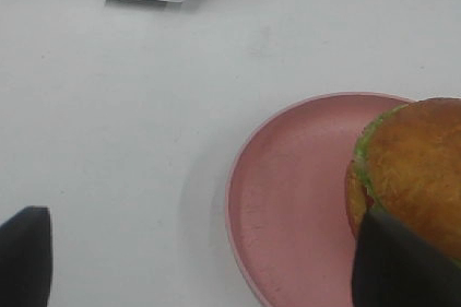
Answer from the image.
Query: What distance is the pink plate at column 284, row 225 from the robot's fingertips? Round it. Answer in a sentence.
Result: The Euclidean distance from the gripper fingertips to the pink plate at column 284, row 225 is 27 cm.
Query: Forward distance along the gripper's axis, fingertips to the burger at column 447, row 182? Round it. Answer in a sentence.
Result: The gripper's remaining advance to be level with the burger at column 447, row 182 is 14 cm.
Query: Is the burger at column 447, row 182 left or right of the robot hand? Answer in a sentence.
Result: To reach the burger at column 447, row 182, the hand has to go right.
